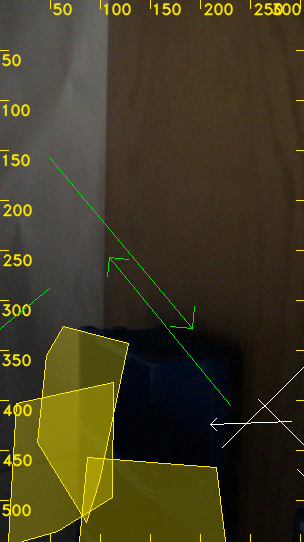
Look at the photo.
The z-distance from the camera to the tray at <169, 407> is 19 in.
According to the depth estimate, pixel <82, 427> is 19 in from the camera.
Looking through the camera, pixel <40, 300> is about 23 in away.
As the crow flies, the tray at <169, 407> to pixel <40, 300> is 8 in.
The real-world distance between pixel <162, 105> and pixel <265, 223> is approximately 8 in.
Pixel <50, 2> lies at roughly 22 in from the camera.
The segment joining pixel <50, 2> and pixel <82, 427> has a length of 19 in.
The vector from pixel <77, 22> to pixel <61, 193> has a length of 9 in.
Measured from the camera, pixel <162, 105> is 19 in away.
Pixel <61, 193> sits 23 in from the camera.
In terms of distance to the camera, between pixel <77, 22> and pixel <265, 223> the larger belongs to pixel <77, 22>.
